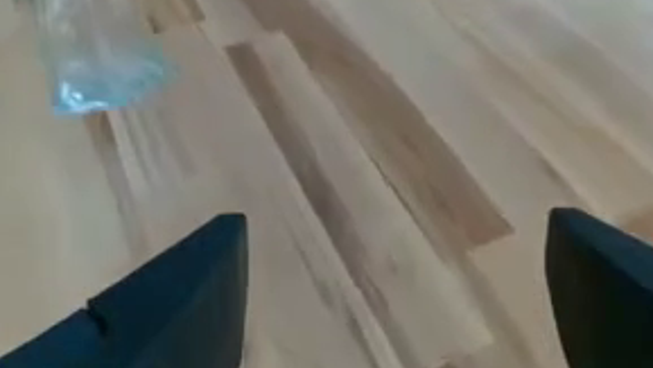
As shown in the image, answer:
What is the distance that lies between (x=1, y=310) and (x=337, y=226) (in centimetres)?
17.6

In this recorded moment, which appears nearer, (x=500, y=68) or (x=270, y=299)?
(x=270, y=299)

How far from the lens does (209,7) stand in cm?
55.5

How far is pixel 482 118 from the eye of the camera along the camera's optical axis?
447 mm

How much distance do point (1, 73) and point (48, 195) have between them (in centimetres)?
14.1

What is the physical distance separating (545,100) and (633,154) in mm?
64

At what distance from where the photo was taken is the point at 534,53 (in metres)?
0.488

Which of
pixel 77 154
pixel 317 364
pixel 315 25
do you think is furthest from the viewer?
pixel 315 25

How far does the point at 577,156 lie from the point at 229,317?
36.1 cm

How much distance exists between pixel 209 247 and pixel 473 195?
32.6 centimetres

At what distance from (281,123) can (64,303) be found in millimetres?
165

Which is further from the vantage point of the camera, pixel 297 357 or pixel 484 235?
pixel 484 235

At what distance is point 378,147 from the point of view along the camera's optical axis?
43.5 centimetres

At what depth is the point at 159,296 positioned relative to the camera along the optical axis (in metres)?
0.078

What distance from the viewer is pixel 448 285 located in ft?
1.200

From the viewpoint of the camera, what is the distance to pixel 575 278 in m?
0.096

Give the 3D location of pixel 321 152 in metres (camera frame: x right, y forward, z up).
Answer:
(-0.003, 0.437, 0.019)

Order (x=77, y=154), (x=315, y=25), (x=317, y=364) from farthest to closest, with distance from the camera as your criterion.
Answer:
(x=315, y=25) > (x=77, y=154) > (x=317, y=364)

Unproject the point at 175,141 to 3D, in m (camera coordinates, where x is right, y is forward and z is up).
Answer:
(-0.093, 0.453, 0.027)

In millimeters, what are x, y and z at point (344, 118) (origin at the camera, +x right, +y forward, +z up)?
(11, 456, 41)

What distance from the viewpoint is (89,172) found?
440 mm

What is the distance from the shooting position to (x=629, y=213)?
0.387 meters

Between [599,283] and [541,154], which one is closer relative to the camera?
[599,283]
